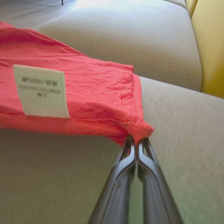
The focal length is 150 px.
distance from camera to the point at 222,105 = 251 millimetres
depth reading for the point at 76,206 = 124 millimetres
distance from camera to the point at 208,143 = 179 millimetres
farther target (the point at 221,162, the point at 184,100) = the point at 184,100
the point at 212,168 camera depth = 151 millimetres
